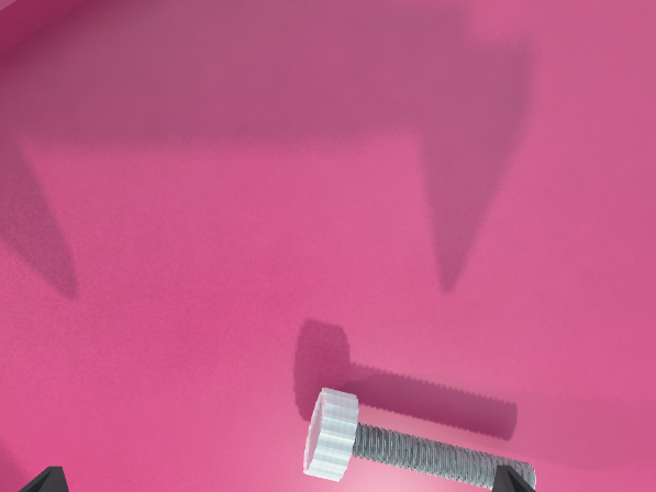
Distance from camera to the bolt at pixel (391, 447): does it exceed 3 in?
yep
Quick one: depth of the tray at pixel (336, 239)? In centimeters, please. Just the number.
14.9
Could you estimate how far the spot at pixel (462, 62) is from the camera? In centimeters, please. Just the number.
13.8
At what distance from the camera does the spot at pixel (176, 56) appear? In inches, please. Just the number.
5.4
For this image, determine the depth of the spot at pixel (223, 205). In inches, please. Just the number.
5.8
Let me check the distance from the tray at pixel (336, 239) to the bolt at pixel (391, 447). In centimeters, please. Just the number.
6.0
